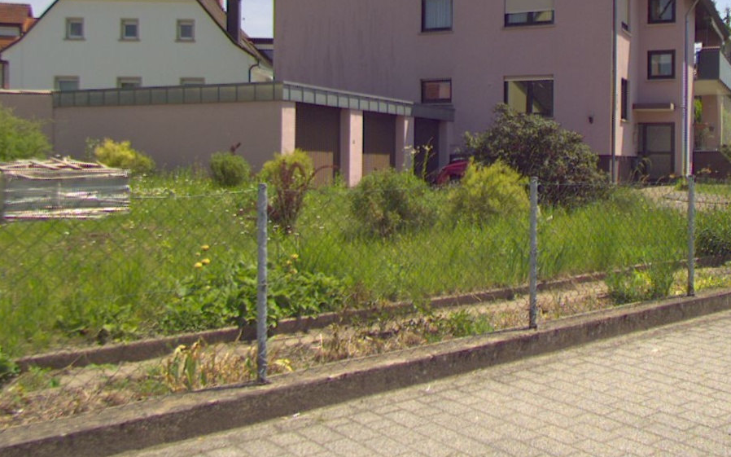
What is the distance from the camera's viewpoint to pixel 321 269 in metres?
7.01

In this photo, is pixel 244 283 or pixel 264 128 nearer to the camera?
pixel 244 283

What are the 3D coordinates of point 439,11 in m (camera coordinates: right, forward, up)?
(2.56, 27.03, 7.11)

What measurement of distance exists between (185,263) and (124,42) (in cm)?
4209

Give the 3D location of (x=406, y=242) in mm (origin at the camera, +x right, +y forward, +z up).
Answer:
(437, 8363, -133)

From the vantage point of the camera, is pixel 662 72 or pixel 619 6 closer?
pixel 619 6

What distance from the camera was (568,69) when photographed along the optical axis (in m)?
24.5

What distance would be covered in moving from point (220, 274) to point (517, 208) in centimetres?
494

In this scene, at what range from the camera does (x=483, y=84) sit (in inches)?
1021

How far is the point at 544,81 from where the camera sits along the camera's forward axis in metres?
29.3

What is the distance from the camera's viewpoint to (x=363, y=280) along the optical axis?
22.3ft

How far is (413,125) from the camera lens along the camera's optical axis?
2392 cm

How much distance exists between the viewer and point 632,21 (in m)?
26.2

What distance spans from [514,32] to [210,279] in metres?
20.5

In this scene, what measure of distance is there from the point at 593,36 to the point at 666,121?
522cm

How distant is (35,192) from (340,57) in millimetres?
19449

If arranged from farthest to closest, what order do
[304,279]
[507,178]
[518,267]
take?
1. [507,178]
2. [518,267]
3. [304,279]

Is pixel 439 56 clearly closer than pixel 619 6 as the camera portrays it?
No

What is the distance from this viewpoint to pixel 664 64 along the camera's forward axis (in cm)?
2968

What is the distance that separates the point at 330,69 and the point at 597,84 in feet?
31.8

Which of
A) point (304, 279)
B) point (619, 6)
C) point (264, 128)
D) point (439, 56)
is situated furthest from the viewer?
point (439, 56)

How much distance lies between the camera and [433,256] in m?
7.68

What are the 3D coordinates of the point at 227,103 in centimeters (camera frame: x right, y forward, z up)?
(-318, 1897, 279)
